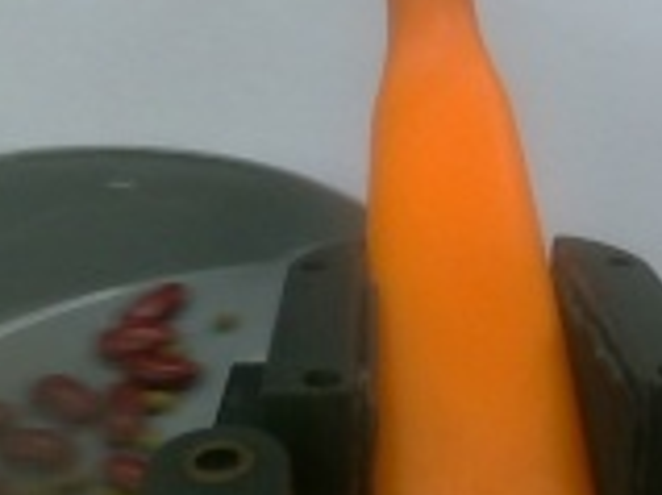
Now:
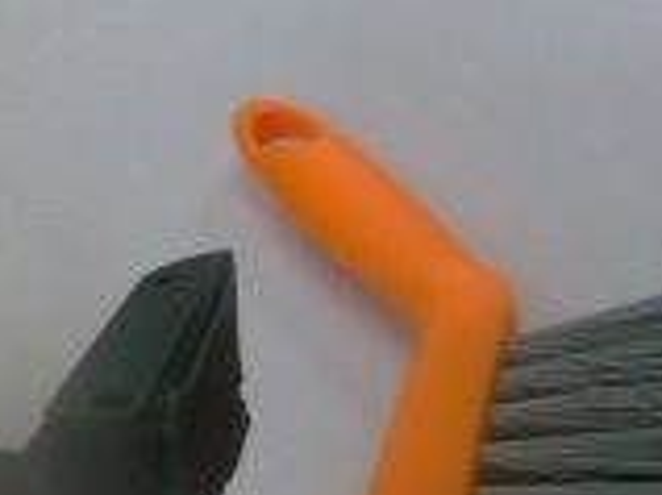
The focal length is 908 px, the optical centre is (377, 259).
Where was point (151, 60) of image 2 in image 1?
out of view
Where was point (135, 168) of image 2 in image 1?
out of view
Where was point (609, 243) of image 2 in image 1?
out of view
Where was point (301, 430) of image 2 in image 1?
out of view
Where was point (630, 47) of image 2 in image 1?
out of view
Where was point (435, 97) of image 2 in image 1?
out of view
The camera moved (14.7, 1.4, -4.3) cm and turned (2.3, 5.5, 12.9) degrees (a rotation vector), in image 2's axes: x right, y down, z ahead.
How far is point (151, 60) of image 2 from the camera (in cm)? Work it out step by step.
Match in image 1: out of view, so can't triangulate
Depth ≈ 31.1 cm
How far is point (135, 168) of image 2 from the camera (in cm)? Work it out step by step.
Match in image 1: out of view, so can't triangulate
Depth ≈ 25.7 cm
